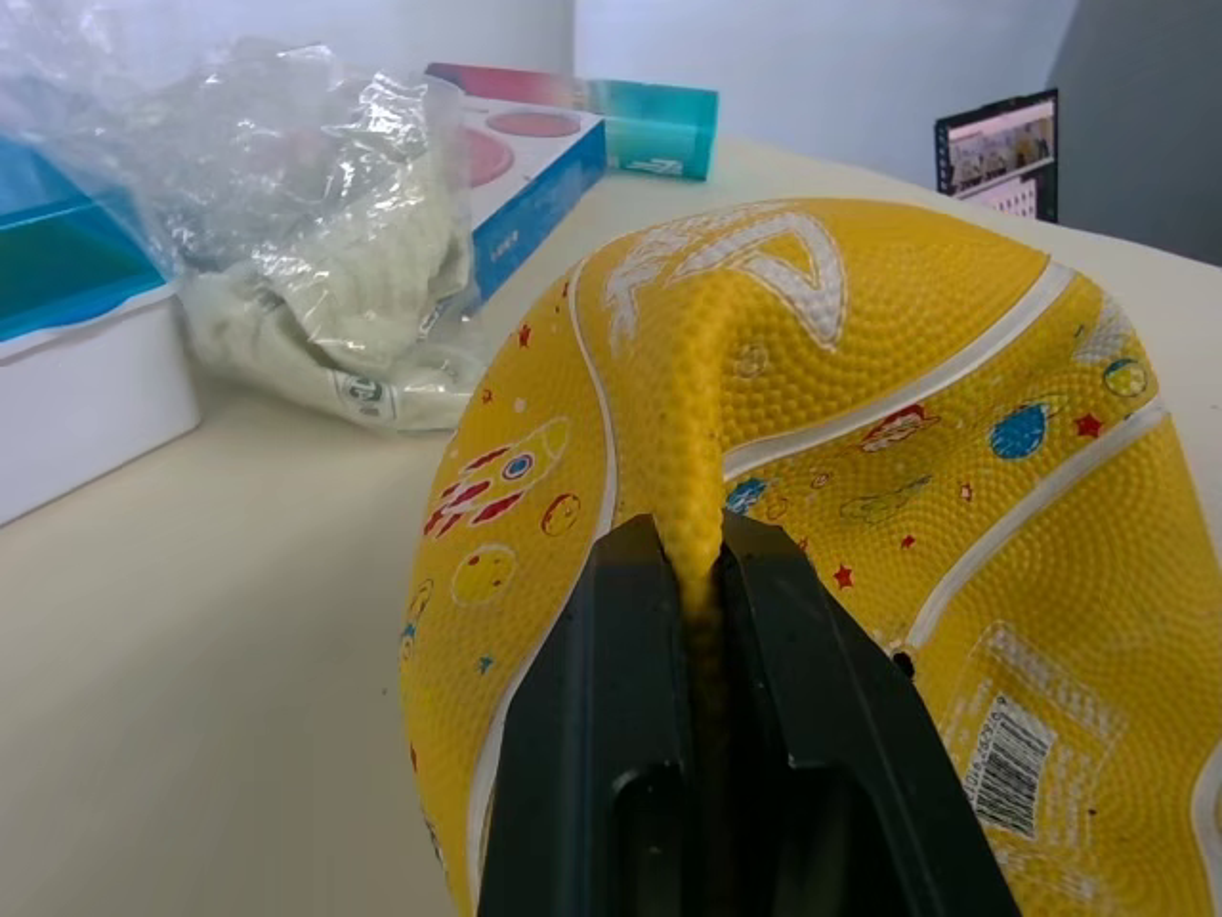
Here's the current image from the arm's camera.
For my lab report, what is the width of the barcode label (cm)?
1.4
